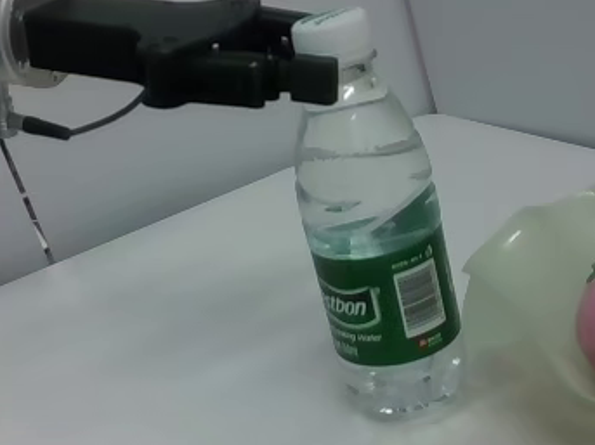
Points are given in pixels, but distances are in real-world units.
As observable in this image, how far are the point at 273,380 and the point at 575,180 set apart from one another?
263 mm

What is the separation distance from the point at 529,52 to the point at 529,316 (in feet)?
1.089

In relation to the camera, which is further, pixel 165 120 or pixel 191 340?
pixel 165 120

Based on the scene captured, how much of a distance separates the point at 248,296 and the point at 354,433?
19.3 centimetres

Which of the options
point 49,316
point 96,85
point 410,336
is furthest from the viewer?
point 96,85

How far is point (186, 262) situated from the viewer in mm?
746

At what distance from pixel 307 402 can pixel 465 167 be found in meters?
0.307

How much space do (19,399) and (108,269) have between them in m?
0.179

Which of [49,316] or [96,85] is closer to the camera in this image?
[49,316]

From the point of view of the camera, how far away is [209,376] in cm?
57.3

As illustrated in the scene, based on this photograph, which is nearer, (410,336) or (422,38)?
(410,336)

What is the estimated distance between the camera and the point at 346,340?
464mm

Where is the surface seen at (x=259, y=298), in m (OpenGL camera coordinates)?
(-0.024, -0.048, -0.651)

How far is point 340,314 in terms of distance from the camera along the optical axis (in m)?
0.459

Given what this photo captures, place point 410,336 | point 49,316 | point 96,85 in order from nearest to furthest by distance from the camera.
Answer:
point 410,336, point 49,316, point 96,85

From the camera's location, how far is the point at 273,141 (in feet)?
2.927

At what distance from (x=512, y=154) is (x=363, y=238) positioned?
1.158 ft

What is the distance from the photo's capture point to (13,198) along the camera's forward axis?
820mm

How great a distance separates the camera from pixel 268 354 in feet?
1.894

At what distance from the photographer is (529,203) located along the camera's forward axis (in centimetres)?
67.3

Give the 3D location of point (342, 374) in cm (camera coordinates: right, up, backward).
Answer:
(2.1, -7.1, -48.6)

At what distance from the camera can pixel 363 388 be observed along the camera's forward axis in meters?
0.472

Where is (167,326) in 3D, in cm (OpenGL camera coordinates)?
(-8.1, -6.5, -65.0)
